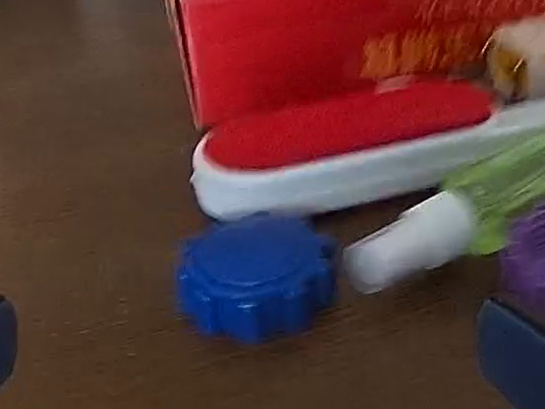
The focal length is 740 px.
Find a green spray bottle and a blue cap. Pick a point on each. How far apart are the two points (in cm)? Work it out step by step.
Green spray bottle: at (529, 187), depth ~ 24.9 cm
Blue cap: at (254, 275), depth ~ 22.9 cm
Difference in the image plane ~ 10.2 cm
Depth difference = 24.9 - 22.9 = 2.0 cm
Total distance = sqrt(difference in the image plane**2 + depth difference**2) = sqrt(10.2**2 + 2.0**2) = 10.4 cm
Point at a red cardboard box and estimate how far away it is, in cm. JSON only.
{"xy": [411, 25], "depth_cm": 35.9}
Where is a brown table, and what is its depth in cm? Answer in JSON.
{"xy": [19, 152], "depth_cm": 36.9}
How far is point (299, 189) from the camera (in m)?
0.269
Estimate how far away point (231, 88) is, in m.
0.353
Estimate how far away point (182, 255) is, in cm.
24.9
